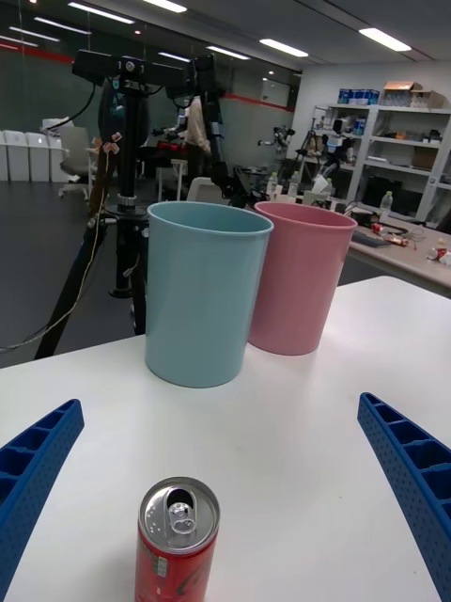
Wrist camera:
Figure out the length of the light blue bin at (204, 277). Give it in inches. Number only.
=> 10.5
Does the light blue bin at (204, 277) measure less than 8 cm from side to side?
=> no
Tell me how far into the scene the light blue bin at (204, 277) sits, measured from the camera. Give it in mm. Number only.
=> 431
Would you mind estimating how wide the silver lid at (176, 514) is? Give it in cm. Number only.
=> 5.1
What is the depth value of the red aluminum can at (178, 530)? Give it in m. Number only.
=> 0.224
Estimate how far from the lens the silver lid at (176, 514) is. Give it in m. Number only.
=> 0.233
